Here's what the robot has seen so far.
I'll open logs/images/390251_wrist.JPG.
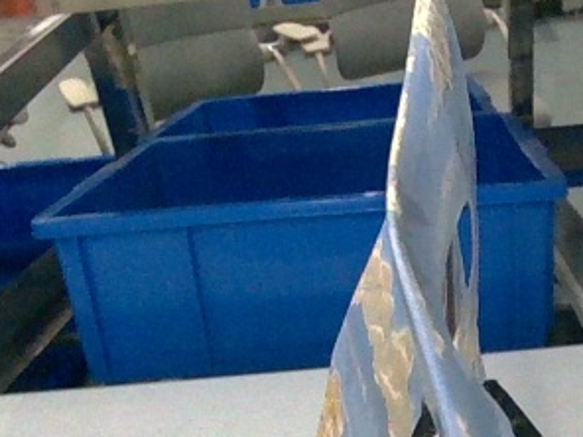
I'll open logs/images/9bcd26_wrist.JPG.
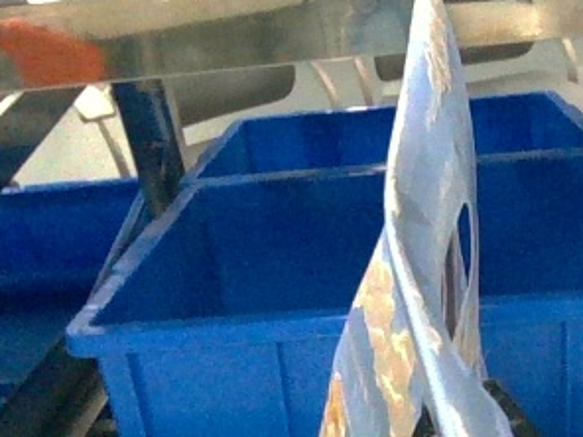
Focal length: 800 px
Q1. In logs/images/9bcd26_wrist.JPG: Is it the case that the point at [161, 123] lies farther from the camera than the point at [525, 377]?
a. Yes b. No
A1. a. Yes

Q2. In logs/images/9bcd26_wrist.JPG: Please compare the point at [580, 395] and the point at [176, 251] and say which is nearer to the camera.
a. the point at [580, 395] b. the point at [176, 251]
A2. a. the point at [580, 395]

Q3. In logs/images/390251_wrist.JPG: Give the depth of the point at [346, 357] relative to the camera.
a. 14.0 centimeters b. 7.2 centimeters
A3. a. 14.0 centimeters

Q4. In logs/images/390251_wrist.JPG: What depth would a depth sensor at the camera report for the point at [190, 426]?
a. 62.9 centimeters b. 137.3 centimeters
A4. a. 62.9 centimeters

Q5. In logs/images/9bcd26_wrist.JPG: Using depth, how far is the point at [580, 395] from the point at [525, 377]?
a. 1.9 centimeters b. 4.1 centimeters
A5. b. 4.1 centimeters

